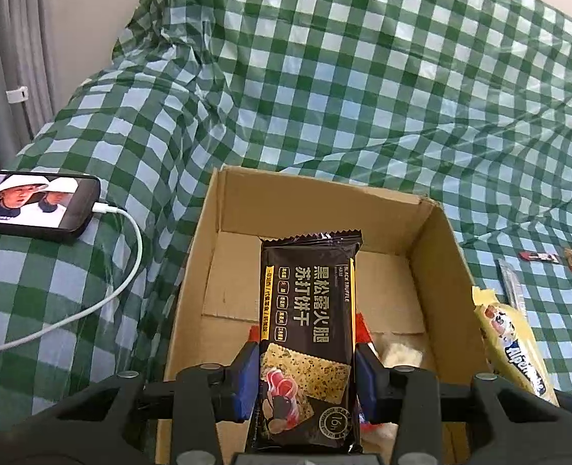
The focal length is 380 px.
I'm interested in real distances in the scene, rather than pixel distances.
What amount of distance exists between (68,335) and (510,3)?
33.39 inches

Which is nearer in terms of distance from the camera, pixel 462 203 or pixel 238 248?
pixel 238 248

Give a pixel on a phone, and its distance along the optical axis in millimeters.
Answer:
(23, 207), 277 millimeters

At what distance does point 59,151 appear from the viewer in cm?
35.2

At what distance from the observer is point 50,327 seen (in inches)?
9.29

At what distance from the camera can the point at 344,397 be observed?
12.8 centimetres

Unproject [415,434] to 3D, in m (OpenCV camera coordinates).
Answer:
(0.025, 0.040, 0.064)

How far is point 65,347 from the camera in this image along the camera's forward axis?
244 mm

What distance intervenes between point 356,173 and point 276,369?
1.696 feet

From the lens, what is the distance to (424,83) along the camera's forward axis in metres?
0.622

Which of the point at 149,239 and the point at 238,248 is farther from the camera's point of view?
the point at 238,248

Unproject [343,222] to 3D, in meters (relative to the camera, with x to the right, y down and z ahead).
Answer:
(0.073, -0.012, 0.473)

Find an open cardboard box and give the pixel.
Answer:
(441, 245)

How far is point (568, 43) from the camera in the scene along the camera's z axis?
556 mm

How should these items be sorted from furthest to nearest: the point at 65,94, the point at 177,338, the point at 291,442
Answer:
the point at 65,94 > the point at 177,338 > the point at 291,442

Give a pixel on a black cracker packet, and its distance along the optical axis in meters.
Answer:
(307, 320), 0.148 meters

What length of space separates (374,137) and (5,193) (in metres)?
0.574

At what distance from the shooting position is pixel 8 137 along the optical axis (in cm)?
63.3

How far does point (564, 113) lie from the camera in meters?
0.608

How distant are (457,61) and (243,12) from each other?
0.395 metres
